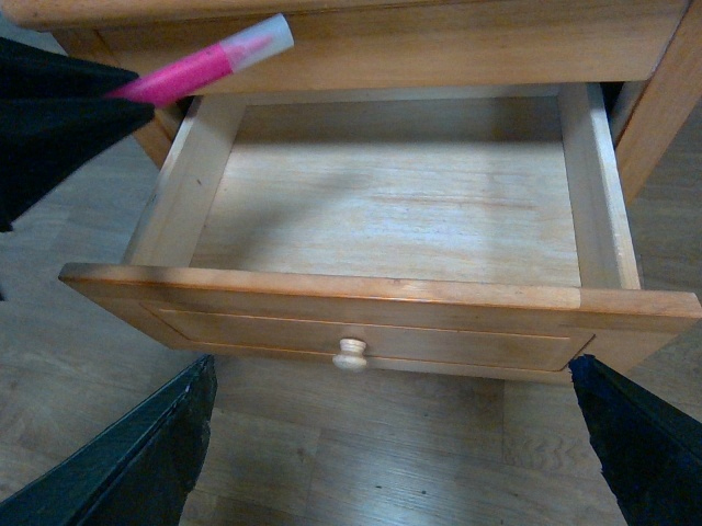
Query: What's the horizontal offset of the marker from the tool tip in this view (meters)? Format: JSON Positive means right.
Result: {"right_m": -0.074}
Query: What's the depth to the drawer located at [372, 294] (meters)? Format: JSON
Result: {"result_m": 0.238}
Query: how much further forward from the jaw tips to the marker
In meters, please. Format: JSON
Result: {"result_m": 0.143}
